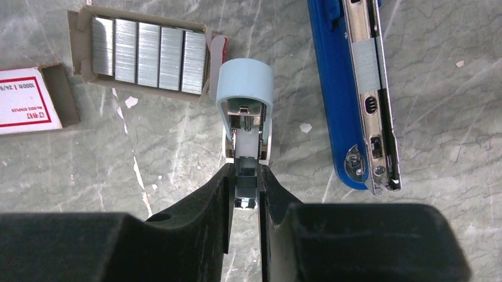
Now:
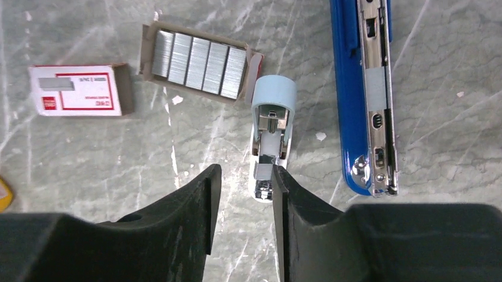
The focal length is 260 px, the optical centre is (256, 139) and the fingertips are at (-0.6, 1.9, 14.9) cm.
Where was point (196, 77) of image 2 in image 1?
[149, 73]
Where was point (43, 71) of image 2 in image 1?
out of view
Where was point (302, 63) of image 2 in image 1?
[275, 43]
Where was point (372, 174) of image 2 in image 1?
[368, 167]
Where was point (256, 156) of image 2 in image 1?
[231, 158]
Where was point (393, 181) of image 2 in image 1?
[394, 173]
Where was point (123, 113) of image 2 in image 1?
[65, 125]
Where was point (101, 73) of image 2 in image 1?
[27, 78]
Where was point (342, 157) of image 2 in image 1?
[332, 149]
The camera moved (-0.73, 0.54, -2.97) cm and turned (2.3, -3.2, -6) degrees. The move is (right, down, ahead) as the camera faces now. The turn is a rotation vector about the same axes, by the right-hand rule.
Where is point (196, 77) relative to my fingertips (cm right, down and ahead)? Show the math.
In image 1: (149, 73)
Lens distortion: small
Without the rotation = (149, 73) rotated by (-2.3, 3.2, 6) degrees = (173, 75)
Shift in x = 173 - 196 = -23 px
Pixels from centre = 173 - 256 = -83 px
Depth = (focal length · move right - pixels from centre · move ahead) / shift = (260 · (-0.73) - (-83) · (-2.97)) / (-23) = (-189.8 - 246.51) / (-23) = -436.31 / (-23) = 19.0 cm
Right of the camera = (x - centre x) · depth / focal length = (196 - 256) · 19.0 / 260 = -4.4 cm
Down from the camera = (y - centre y) · depth / focal length = (77 - 139) · 19.0 / 260 = -4.5 cm
Offset = (right, down, depth) - fingertips = (-4.4, -4.5, 19.0) - (-0.6, 1.9, 14.9) = (-3.8, -6.4, 4.1) cm
Between the fingers? no
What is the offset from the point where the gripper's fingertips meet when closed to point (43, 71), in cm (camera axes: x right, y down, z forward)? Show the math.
In image 1: out of view, so can't triangulate
Estimated depth ≈ 18.9 cm
Right of the camera ≈ -15.7 cm
Down from the camera ≈ -5.0 cm
Offset = (right, down, depth) - fingertips = (-15.7, -5.0, 18.9) - (-0.6, 1.9, 14.9) = (-15.1, -6.9, 4.0) cm
Between the fingers? no
